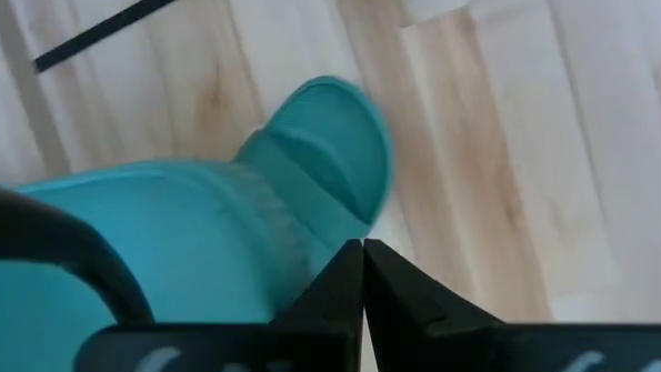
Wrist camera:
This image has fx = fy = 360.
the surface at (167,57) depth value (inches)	11.1
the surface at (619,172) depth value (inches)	8.7
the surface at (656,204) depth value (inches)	8.6
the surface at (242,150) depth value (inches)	8.7
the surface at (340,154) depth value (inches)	9.4
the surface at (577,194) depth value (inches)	9.0
